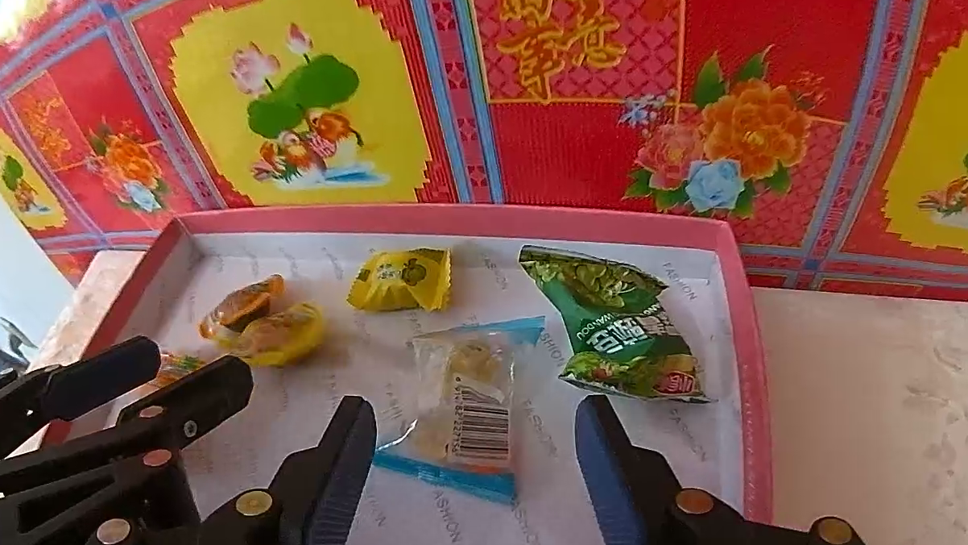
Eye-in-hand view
closest to cam between the yellow square packet at x=401, y=279 and the green bag at x=614, y=327?
The green bag.

More than 2 inches wide: is that true of the yellow square packet at x=401, y=279?
No.

How far is the shallow pink box at x=759, y=384 from me, looking through this camera?
5.2 inches.

